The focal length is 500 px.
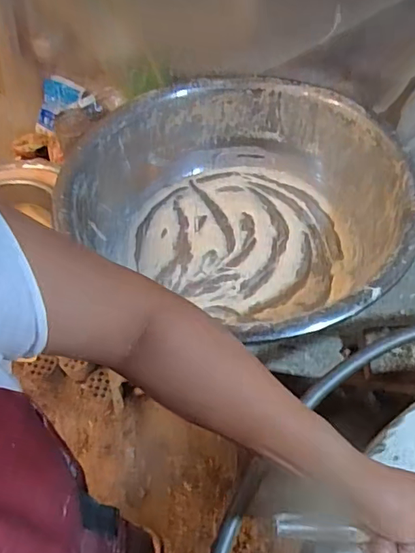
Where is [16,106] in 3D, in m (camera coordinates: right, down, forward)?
(-0.467, -0.415, 1.218)

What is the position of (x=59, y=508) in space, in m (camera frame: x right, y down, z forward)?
(-0.090, 0.140, 0.302)

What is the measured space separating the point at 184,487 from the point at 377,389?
726 mm

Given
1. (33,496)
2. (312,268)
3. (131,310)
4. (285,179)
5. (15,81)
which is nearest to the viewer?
(33,496)

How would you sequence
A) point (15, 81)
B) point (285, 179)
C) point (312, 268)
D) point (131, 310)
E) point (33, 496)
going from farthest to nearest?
point (15, 81) → point (285, 179) → point (312, 268) → point (131, 310) → point (33, 496)

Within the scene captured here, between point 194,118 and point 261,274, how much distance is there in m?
0.371

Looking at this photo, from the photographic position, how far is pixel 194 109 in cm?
104.3

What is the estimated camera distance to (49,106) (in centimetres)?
119.2

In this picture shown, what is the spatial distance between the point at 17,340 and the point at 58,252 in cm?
6.1

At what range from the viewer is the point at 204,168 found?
1103mm

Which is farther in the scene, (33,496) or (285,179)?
(285,179)

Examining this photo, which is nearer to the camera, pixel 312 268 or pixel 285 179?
pixel 312 268

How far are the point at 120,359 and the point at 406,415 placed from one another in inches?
13.37

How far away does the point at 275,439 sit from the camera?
38.6 centimetres

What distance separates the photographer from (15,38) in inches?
44.28

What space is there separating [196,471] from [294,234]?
0.731m

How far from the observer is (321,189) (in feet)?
3.405

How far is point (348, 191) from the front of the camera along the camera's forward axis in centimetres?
99.6

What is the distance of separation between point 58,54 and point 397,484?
110.3 centimetres

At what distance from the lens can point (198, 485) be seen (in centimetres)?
133.7

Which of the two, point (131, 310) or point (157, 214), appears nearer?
point (131, 310)

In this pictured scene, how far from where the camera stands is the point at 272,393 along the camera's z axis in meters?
0.387

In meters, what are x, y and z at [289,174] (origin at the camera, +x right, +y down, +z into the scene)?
(0.175, -0.216, 1.071)
